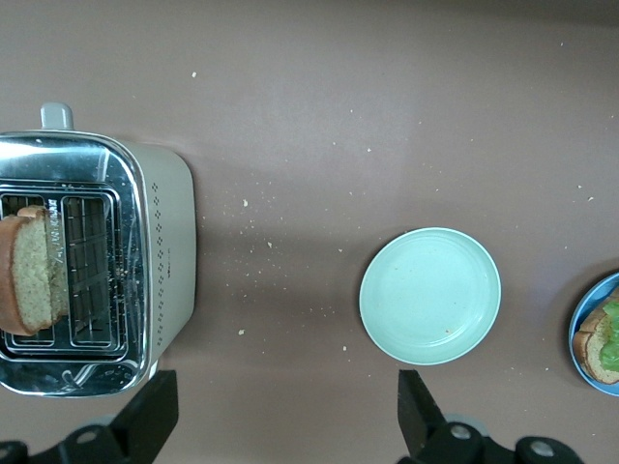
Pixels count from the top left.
Question: Locate a bread slice and estimate the distance from the camera (mm).
Answer: <29, 270>, 304 millimetres

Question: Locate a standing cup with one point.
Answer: This image doesn't seem to have a standing cup in it.

Question: Tell me the distance from the camera to pixel <406, 395>. Measure in mm. Reply in plain English.
Answer: Pixel <406, 395> sits about 135 millimetres away.

